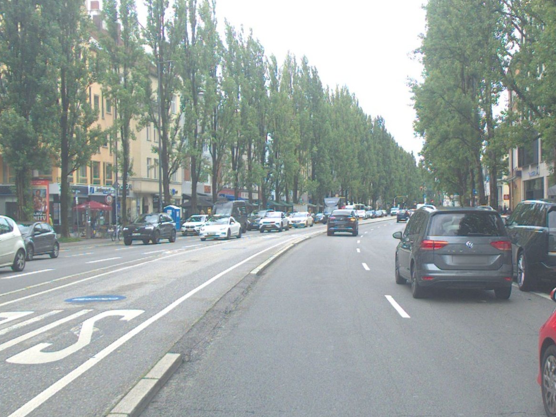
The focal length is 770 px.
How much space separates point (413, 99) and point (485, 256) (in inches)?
1781

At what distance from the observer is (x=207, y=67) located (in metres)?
78.9

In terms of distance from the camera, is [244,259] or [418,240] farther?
[244,259]

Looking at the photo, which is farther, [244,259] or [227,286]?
[244,259]

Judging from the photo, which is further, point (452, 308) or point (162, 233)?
point (162, 233)

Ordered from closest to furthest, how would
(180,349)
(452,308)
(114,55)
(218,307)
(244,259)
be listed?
(180,349), (218,307), (452,308), (244,259), (114,55)

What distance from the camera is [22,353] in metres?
7.99

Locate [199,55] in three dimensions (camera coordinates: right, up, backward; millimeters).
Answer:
(-7943, 14730, -77591)

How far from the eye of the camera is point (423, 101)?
4874cm

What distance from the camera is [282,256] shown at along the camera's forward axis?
25.4m

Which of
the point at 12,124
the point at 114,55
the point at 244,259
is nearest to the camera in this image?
the point at 244,259

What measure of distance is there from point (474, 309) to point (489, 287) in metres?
1.13

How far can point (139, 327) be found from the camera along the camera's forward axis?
9688 mm

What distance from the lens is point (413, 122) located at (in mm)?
56584

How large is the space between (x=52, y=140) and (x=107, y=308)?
36671mm

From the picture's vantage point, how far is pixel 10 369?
7227mm

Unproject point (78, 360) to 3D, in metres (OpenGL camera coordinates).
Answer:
(-1.93, -1.41, -7.52)

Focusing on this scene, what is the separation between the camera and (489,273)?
42.2 ft

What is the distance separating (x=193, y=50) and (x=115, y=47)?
1757cm

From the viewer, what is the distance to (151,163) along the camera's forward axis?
79.4 metres

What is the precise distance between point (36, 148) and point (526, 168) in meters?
44.5

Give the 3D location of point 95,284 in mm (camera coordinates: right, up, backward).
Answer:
(-3715, -1477, -15773)

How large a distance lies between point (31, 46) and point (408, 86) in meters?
23.3
